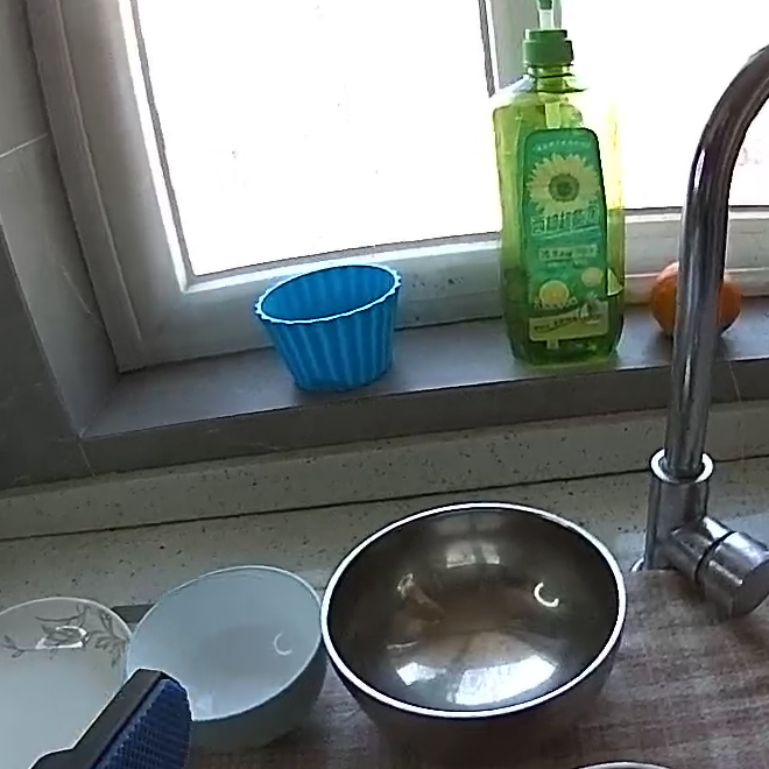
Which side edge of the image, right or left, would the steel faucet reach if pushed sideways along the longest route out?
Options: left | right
left
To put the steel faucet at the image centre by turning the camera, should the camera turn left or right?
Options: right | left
right
